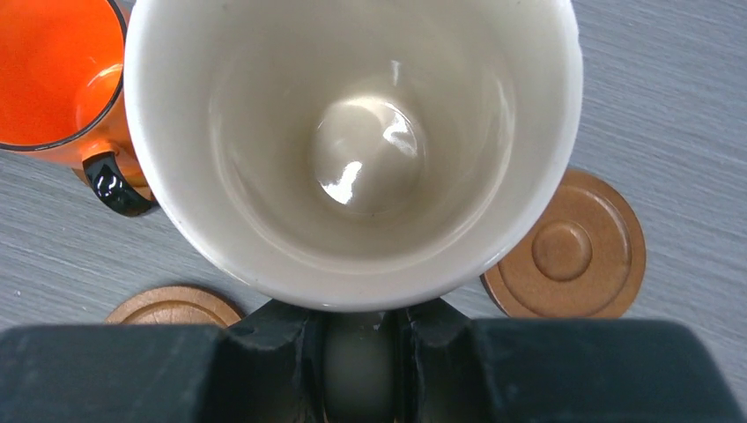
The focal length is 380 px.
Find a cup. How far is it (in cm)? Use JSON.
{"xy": [352, 141], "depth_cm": 15.3}
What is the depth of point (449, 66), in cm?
11.4
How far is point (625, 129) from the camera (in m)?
0.264
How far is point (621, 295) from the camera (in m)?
0.246
